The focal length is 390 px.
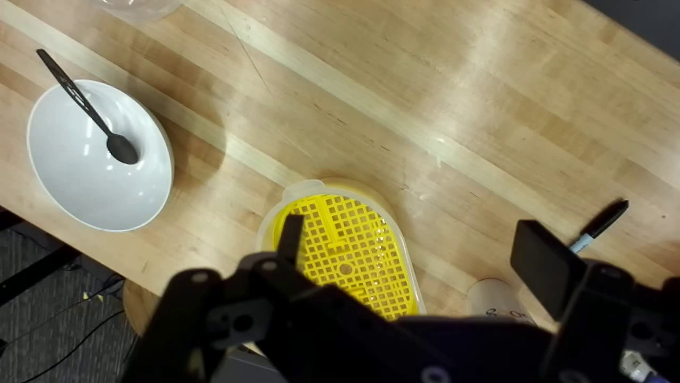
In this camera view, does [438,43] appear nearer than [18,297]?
Yes

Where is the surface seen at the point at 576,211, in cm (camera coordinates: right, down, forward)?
(27.0, 2.3, 44.6)

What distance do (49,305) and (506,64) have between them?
2188 mm

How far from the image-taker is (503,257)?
0.477 meters

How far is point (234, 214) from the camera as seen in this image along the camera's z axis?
518 millimetres

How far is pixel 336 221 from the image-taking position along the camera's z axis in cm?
48.2

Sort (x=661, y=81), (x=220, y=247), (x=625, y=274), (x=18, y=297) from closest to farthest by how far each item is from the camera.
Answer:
(x=625, y=274) < (x=661, y=81) < (x=220, y=247) < (x=18, y=297)

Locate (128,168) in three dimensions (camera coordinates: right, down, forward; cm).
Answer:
(-27.2, -3.0, 50.0)

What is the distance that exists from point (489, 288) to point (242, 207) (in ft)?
1.065

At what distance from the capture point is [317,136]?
0.465 m

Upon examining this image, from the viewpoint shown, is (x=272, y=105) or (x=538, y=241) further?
(x=272, y=105)

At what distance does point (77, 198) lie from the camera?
48.1cm

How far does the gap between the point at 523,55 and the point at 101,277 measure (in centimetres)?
188.0

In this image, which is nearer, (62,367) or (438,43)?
(438,43)

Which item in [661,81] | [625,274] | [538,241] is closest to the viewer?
[625,274]

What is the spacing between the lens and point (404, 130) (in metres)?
0.447

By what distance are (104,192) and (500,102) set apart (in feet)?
1.596

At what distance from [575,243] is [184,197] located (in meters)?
0.489

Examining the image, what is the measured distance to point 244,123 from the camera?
1.554ft

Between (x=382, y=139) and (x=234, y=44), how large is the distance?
7.92 inches

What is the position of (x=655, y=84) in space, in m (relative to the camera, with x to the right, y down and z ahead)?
(0.318, -0.108, 0.394)

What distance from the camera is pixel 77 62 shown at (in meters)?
0.479

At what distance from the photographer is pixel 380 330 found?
83 mm
